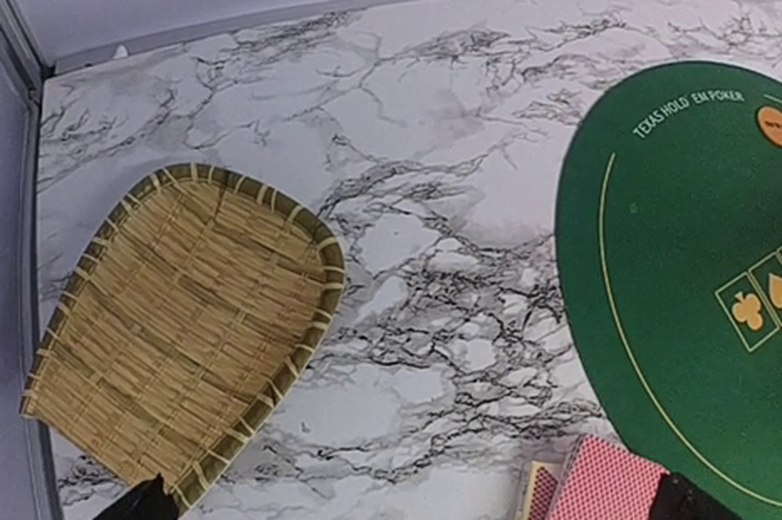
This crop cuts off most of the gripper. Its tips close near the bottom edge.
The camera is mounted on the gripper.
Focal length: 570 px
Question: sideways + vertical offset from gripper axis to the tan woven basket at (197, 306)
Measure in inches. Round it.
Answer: 5 inches to the left; 4 inches down.

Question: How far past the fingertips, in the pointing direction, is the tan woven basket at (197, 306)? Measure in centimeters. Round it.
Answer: Around 24 centimeters.

